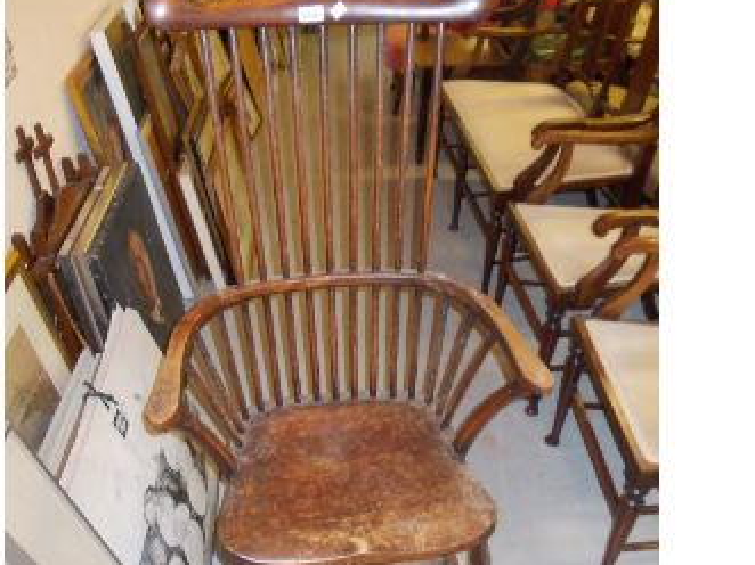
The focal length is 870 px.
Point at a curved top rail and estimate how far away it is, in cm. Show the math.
Location: (322, 5)
Edges: (144, 10), (496, 1)
Size in the image = √((496 − 144)² + (10 − 1)²) = 352 px
True size ≈ 45.8 cm
Distance = focal length × true size ÷ size in the image = 870 × 45.8 ÷ 352 = 113.2 cm
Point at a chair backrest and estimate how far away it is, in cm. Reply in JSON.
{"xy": [299, 140], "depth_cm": 127.5}
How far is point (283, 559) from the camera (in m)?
1.221
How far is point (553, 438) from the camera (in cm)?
187.9
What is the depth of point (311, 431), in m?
1.407
